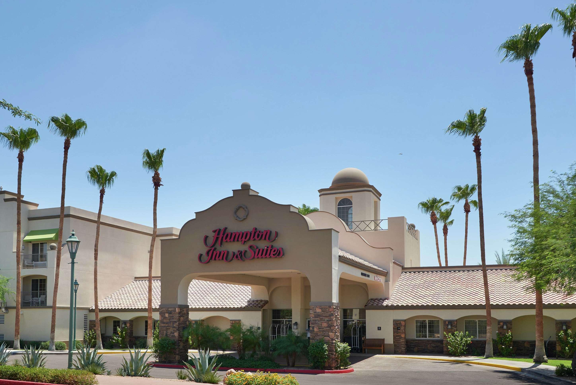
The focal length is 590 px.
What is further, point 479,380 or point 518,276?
point 518,276

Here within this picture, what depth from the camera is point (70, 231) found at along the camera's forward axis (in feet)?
128

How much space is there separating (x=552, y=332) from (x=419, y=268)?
942 centimetres

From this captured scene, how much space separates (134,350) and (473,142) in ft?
69.1

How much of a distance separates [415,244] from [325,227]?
11.6 metres

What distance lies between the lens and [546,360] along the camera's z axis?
2741 centimetres

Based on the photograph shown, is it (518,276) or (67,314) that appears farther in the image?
(67,314)

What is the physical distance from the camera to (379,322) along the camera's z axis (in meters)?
34.0

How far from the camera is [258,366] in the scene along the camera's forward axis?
2320 centimetres

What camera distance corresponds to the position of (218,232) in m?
25.7

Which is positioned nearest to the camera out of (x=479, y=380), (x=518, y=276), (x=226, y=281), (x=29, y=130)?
(x=479, y=380)

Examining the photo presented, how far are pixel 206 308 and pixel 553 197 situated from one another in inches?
865

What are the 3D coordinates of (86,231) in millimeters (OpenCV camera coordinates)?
(-14400, 2769, 41291)

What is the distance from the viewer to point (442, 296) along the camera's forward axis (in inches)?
1342

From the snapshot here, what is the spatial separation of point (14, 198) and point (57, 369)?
88.8 ft

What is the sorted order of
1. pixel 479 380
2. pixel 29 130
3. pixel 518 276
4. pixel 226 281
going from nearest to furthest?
pixel 479 380
pixel 518 276
pixel 226 281
pixel 29 130

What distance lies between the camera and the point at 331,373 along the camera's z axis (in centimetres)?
2266

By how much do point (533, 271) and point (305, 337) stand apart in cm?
938

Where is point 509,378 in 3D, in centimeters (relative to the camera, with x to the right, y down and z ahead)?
(810, 680, 2171)

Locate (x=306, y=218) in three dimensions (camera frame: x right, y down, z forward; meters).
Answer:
(0.82, 1.13, 25.58)

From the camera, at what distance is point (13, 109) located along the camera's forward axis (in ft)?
29.7

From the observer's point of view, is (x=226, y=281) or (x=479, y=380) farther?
(x=226, y=281)

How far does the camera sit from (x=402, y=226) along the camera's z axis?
126 feet
